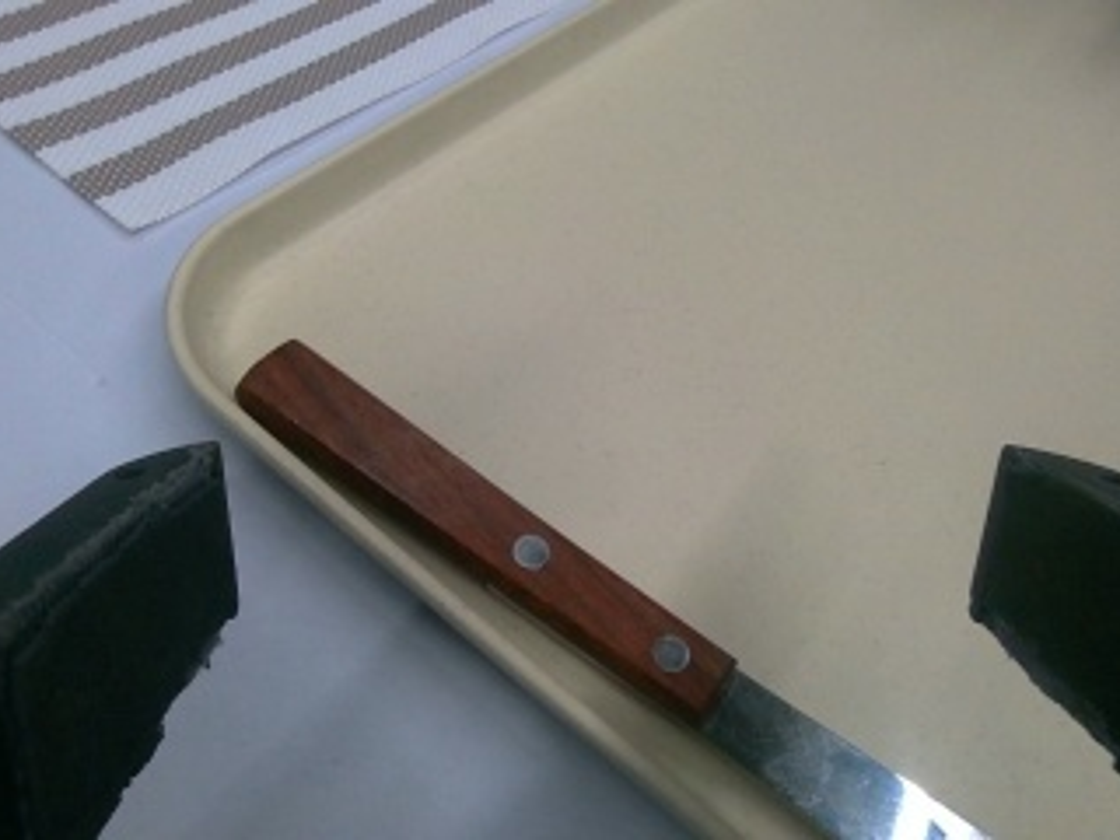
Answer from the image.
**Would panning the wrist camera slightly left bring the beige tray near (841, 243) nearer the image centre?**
no

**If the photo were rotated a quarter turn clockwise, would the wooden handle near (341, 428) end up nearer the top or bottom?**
top

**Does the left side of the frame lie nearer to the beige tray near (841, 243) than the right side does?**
no

